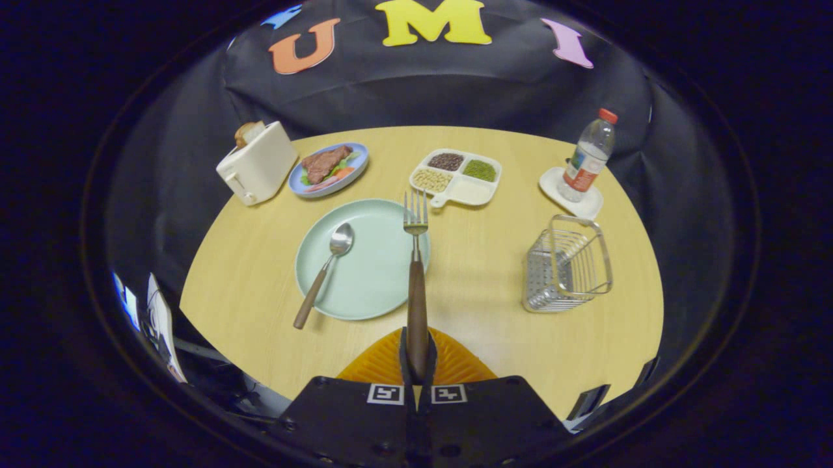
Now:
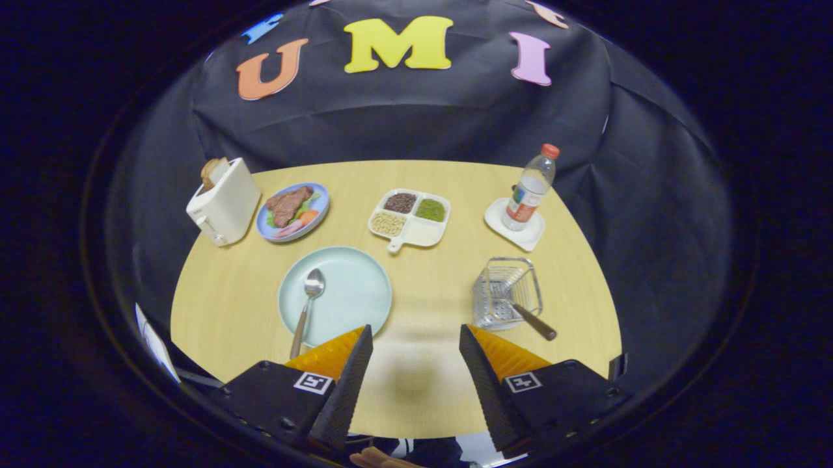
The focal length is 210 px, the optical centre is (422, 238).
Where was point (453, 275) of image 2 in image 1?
[503, 239]
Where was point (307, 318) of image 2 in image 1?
[326, 278]
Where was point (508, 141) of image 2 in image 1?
[557, 117]
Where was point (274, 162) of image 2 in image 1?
[313, 130]
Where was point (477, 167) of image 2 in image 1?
[528, 138]
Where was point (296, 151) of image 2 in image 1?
[337, 119]
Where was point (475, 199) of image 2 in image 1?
[527, 165]
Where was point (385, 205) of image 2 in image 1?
[429, 163]
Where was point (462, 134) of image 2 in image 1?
[510, 106]
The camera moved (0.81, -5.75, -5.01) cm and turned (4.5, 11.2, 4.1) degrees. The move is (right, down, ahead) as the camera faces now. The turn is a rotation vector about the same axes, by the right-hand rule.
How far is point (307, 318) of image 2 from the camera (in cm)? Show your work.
Match in image 1: (326, 278)
Lens distortion: too large to triangulate
Depth ≈ 29.3 cm
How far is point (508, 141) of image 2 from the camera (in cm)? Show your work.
Match in image 1: (557, 117)
Lens distortion: too large to triangulate
Depth ≈ 66.5 cm
